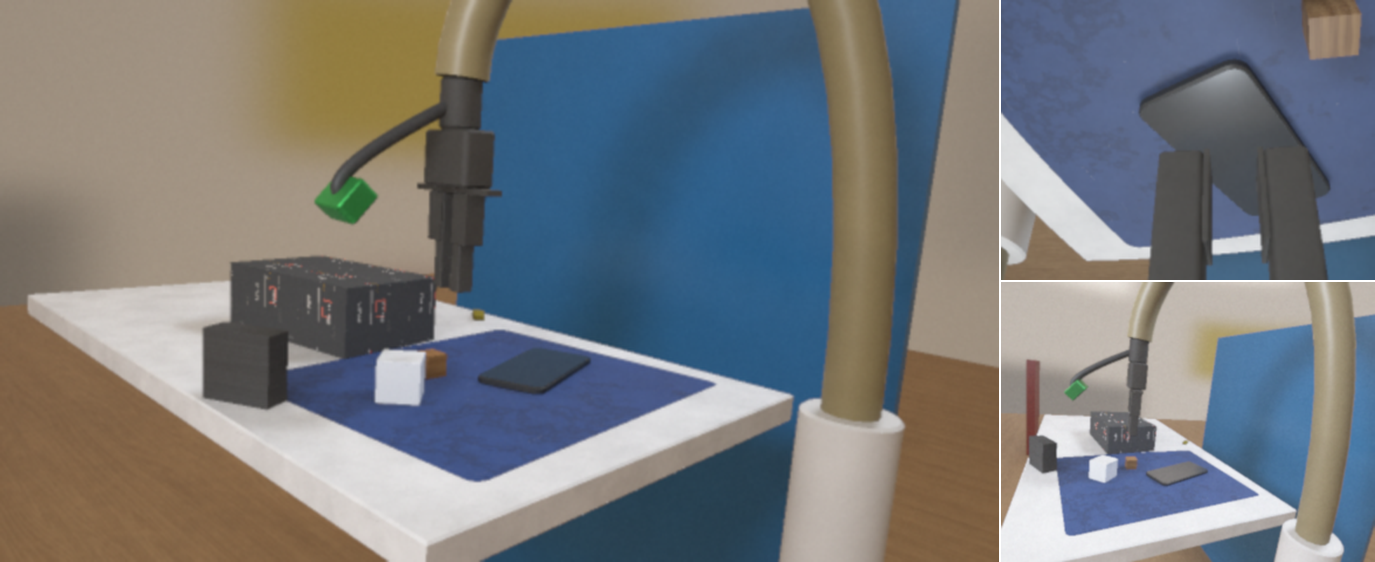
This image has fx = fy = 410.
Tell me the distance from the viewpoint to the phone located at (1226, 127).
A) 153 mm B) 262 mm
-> B
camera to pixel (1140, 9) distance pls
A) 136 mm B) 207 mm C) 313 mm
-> B
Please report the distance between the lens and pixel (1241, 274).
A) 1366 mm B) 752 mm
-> B
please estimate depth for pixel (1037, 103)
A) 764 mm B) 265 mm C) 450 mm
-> B
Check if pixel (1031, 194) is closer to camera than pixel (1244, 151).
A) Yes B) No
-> B
